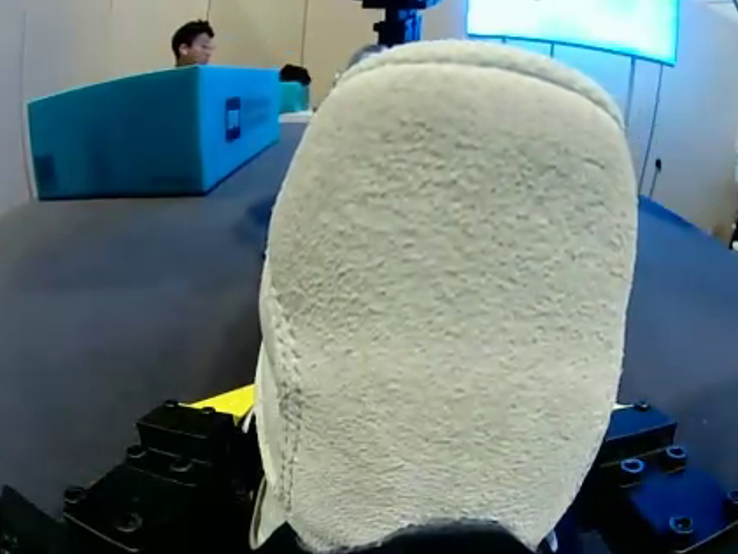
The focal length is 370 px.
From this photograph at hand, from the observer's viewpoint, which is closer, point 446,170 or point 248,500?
point 446,170

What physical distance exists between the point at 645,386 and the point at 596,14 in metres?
1.747

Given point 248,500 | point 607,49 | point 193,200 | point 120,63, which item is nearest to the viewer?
point 248,500

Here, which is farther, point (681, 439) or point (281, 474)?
point (681, 439)

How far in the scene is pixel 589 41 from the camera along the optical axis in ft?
3.867

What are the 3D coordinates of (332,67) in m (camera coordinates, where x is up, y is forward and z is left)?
(1.336, 2.112, 0.267)

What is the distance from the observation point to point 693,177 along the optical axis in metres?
1.795

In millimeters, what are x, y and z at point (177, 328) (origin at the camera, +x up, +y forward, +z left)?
(-29, 181, 103)

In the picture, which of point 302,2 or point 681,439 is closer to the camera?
point 681,439

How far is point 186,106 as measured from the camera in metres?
0.322

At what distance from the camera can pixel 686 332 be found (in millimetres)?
178

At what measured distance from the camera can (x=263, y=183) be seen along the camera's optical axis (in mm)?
416

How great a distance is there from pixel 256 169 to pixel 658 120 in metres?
2.524

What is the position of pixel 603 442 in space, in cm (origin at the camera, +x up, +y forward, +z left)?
(-3.7, 6.2, -4.8)

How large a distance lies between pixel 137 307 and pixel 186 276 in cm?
4.4

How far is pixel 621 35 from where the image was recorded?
1.063m

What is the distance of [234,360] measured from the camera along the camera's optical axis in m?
0.165

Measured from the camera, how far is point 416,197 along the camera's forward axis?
0.048 m

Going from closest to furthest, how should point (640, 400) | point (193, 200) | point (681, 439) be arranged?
point (681, 439), point (640, 400), point (193, 200)

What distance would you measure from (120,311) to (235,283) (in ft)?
0.258

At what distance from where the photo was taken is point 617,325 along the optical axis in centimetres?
4.8

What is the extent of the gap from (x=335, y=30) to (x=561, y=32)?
4.634ft

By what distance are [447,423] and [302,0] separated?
2.666 metres
